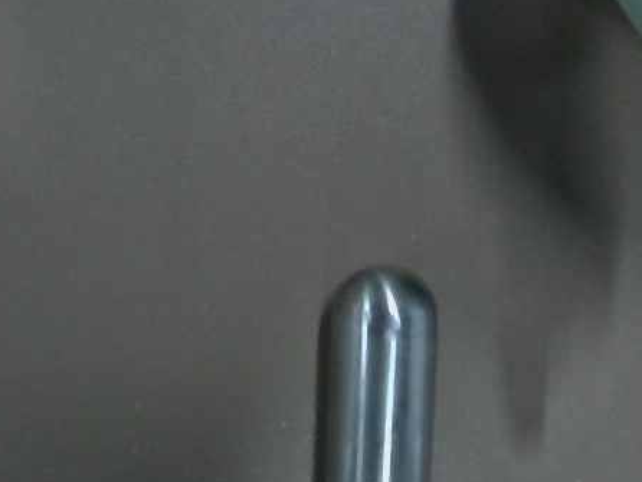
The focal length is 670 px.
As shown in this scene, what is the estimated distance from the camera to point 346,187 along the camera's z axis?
0.161m

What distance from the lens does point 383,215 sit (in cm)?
16.3

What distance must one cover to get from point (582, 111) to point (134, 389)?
0.130m

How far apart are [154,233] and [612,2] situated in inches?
4.92

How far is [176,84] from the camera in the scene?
0.507 ft

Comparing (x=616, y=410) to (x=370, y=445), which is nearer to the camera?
(x=370, y=445)

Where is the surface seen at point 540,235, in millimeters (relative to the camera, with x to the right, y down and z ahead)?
(55, -1, 167)

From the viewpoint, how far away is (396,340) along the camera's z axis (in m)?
0.149

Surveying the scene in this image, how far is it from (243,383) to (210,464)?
0.073ft

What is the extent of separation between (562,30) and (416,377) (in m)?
0.091

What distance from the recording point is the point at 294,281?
0.164 metres

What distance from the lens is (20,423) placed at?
16.5 cm

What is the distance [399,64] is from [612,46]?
5.4cm

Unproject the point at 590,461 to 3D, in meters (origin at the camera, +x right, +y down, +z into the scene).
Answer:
(0.071, 0.058, 0.178)

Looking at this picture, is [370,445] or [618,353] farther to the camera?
[618,353]

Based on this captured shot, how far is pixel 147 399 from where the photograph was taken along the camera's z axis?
6.55 inches

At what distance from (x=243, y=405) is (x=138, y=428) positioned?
2.6 centimetres

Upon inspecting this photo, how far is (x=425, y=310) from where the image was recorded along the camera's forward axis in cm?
15.0

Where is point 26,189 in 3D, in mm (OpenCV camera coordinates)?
(-69, -12, 156)

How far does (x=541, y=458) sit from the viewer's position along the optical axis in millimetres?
177
